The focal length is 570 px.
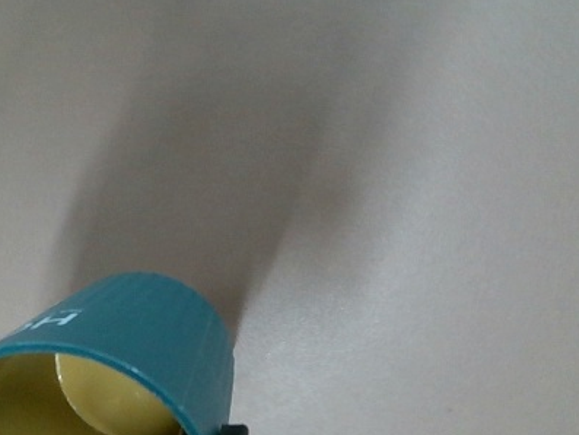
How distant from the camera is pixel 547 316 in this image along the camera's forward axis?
0.798ft

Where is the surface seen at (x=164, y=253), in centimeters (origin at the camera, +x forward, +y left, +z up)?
(23.9, 5.4, -1.6)

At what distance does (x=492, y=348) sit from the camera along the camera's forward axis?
9.62 inches

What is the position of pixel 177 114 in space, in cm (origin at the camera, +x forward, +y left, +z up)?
(23.5, 4.7, 4.2)

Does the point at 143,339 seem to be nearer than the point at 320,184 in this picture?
Yes

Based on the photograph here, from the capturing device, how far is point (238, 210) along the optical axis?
9.38 inches

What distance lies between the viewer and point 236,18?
0.232 meters

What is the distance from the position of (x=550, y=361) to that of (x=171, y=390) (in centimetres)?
18.5

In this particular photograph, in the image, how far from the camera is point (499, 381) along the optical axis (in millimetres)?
245

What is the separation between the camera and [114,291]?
6.91 inches

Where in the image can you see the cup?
(137, 342)

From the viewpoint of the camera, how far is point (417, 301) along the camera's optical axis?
24.2cm

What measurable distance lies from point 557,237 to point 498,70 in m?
0.073

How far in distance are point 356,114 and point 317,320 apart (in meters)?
0.088

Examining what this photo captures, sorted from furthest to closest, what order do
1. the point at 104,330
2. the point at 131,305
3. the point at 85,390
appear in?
the point at 85,390 → the point at 131,305 → the point at 104,330

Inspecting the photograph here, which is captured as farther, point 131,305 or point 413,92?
point 413,92

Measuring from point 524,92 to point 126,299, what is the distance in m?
0.176

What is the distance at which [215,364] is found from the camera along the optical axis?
173mm
